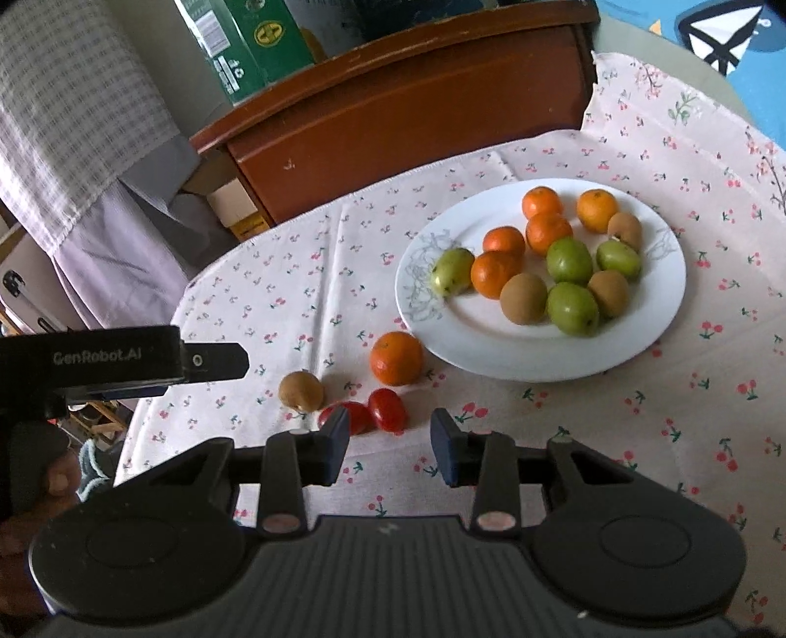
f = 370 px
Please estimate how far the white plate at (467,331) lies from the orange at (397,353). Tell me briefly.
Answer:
About 44 millimetres.
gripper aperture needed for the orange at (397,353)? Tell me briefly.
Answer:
Roughly 31 millimetres.
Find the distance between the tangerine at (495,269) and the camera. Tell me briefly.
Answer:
About 212 millimetres.
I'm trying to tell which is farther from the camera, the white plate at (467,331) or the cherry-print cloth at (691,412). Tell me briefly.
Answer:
The white plate is more distant.
